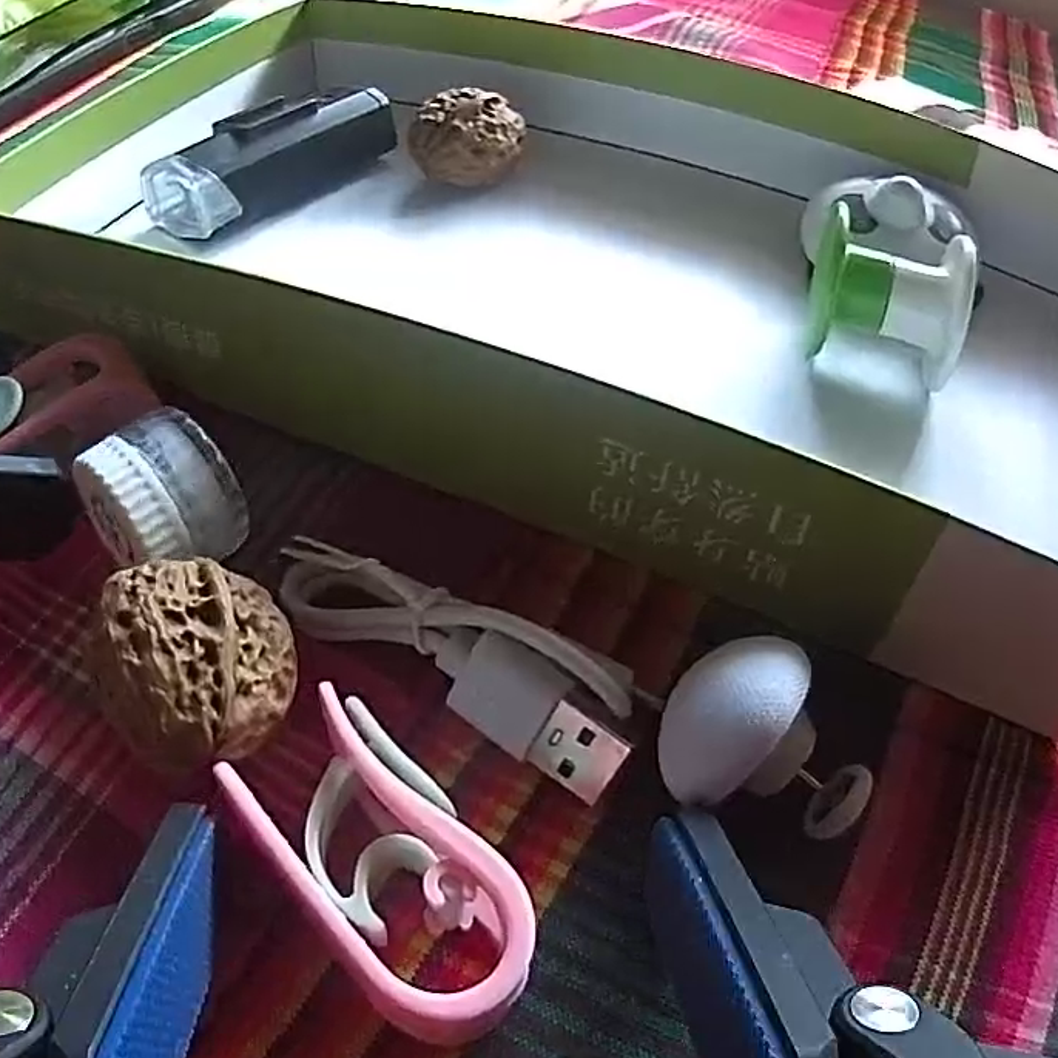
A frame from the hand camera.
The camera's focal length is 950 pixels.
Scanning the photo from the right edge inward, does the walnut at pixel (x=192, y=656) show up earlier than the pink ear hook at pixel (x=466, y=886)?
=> no
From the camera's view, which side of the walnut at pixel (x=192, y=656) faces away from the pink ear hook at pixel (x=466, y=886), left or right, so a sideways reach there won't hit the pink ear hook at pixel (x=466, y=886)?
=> left
